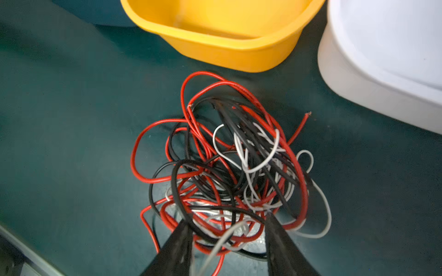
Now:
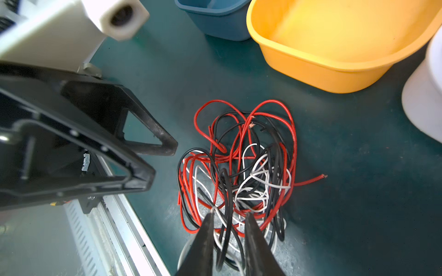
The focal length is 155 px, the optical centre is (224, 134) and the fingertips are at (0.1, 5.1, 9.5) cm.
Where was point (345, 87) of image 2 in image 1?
[266, 64]
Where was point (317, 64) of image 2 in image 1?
[230, 49]
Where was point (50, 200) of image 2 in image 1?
out of view
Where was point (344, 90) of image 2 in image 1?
[266, 68]
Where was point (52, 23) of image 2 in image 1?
out of view
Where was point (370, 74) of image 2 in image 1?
[285, 45]
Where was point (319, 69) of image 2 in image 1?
[234, 53]
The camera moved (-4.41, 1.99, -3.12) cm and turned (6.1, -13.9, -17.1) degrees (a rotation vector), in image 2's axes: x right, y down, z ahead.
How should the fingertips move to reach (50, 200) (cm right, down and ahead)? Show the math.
Same point in image 1: out of view, so can't triangulate
Estimated depth ≈ 8.3 cm
Right of the camera ≈ -9.4 cm
Down from the camera ≈ 3.3 cm
From the fingertips = (right, down, depth) - fingertips = (-9.4, 3.3, 8.3) - (0.1, 5.1, 9.5) = (-9.5, -1.8, -1.2) cm
Between the fingers? no
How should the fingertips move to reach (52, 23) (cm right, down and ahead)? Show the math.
Same point in image 1: out of view, so can't triangulate
Estimated depth ≈ 8.2 cm
Right of the camera ≈ -9.1 cm
Down from the camera ≈ -5.5 cm
From the fingertips = (right, down, depth) - fingertips = (-9.1, -5.5, 8.2) - (0.1, 5.1, 9.5) = (-9.2, -10.6, -1.3) cm
Between the fingers? no
